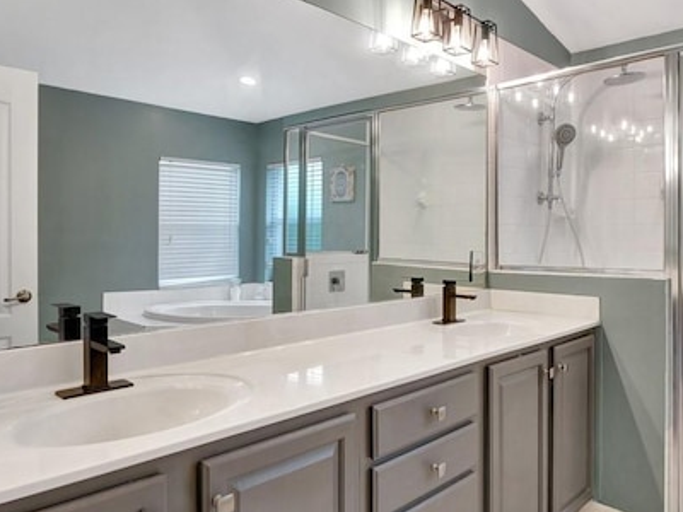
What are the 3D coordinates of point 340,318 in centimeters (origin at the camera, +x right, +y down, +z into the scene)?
(0, 23, 208)

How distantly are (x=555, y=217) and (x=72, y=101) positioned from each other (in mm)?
2275

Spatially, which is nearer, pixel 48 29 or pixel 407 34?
pixel 48 29

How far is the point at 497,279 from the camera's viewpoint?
8.90 ft

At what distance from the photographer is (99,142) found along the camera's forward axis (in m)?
1.46

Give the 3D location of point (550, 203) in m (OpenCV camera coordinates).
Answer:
(1.10, -0.27, 2.80)

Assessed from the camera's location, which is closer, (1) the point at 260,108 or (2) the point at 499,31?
(1) the point at 260,108

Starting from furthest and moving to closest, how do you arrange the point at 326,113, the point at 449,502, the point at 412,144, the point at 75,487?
the point at 412,144 → the point at 326,113 → the point at 449,502 → the point at 75,487

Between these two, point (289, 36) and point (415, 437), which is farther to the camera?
point (289, 36)

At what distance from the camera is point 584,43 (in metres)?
2.99

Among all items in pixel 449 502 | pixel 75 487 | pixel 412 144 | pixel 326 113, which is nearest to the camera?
pixel 75 487

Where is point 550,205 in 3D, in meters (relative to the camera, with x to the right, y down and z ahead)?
(1.10, -0.26, 2.80)

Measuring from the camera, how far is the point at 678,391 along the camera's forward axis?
7.18ft

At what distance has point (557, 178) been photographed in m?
2.82

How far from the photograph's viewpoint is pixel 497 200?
2.74 meters

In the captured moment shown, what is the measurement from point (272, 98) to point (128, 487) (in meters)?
1.27

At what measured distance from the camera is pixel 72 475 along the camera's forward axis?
2.91 ft

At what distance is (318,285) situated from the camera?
2.01 meters

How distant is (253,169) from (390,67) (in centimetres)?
84

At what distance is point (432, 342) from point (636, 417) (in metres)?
1.03

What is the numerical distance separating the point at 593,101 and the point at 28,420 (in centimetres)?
272

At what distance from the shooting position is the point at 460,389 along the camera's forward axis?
1.65 meters

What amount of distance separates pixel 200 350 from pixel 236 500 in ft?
1.97
